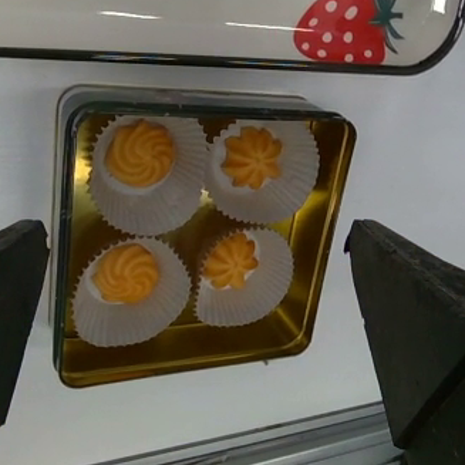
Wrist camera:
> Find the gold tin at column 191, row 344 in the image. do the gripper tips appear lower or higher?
Higher.
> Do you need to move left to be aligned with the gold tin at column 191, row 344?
Yes.
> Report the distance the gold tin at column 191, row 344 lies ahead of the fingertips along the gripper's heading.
Approx. 0.060 m.
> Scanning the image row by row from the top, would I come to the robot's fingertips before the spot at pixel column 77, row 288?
Yes.
